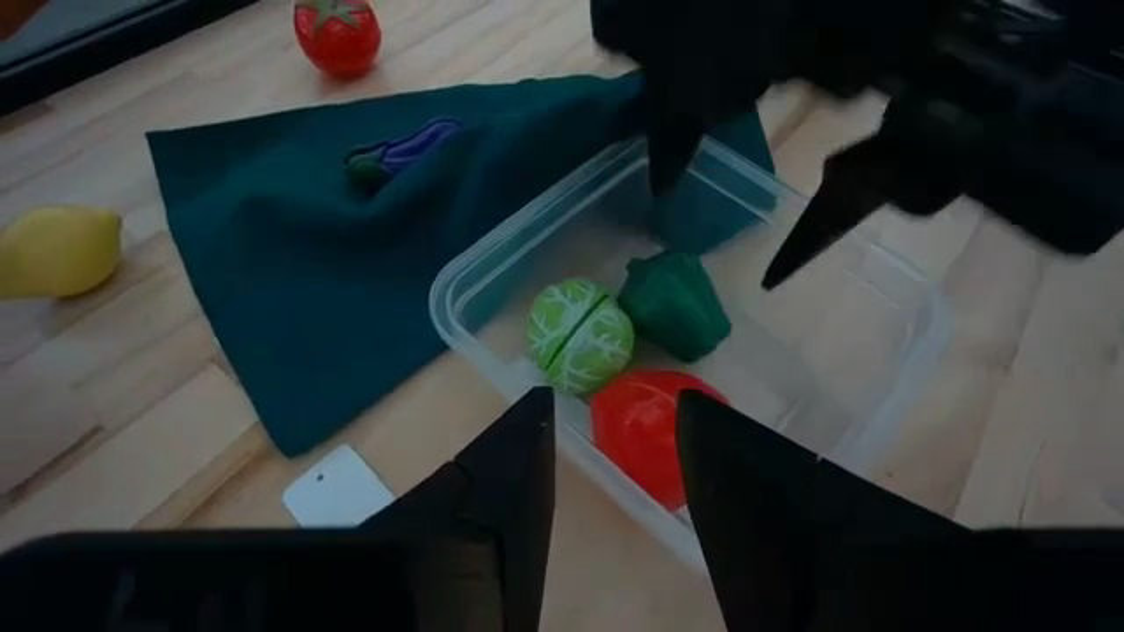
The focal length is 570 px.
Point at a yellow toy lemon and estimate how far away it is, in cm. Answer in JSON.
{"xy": [60, 244], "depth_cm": 27.3}
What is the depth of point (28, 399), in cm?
26.3
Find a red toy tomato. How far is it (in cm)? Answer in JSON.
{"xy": [345, 51], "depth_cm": 37.5}
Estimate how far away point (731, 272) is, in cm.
32.9
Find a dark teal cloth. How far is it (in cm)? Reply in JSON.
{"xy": [313, 257], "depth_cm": 30.6}
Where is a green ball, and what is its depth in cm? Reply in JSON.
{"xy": [580, 327], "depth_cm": 25.0}
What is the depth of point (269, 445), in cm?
25.9
